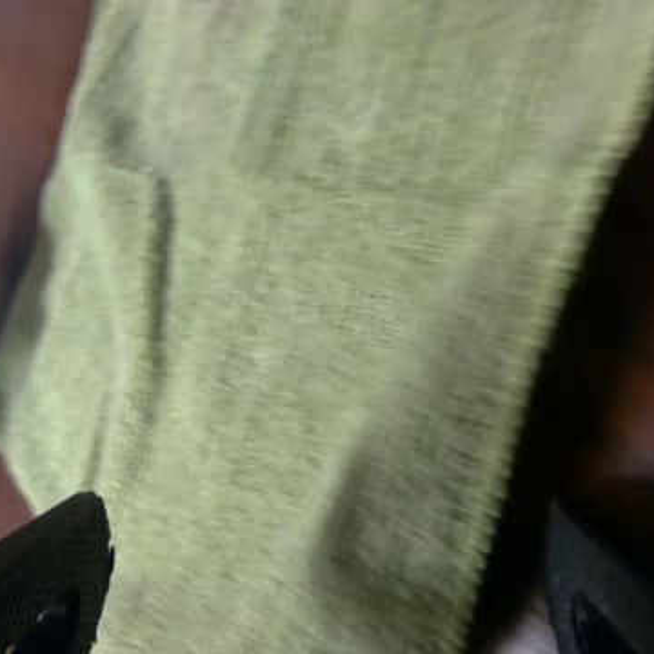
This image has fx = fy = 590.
The horizontal offset in the image from the tool tip to the cloth @ (x=336, y=160) is 4 mm to the right.
In this image, the depth of the cloth @ (x=336, y=160) is roughly 154 mm.
